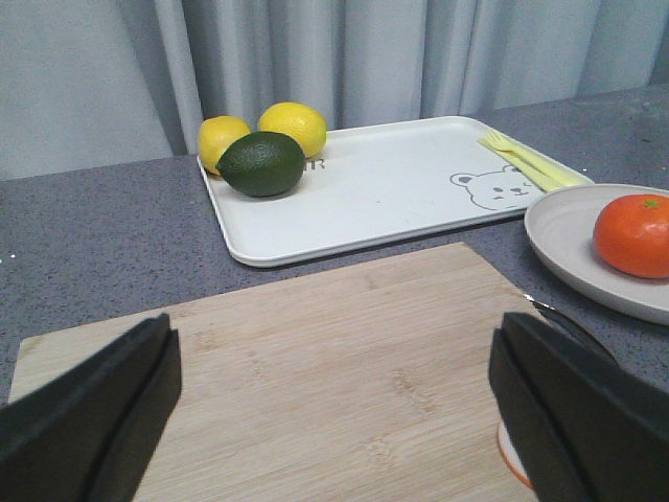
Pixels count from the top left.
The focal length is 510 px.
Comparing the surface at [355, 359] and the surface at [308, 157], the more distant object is the surface at [308, 157].
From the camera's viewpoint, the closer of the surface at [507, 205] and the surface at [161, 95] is the surface at [507, 205].
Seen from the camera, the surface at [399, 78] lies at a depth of 70.4 cm.
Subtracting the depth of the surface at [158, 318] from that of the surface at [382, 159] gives 51.7 cm.
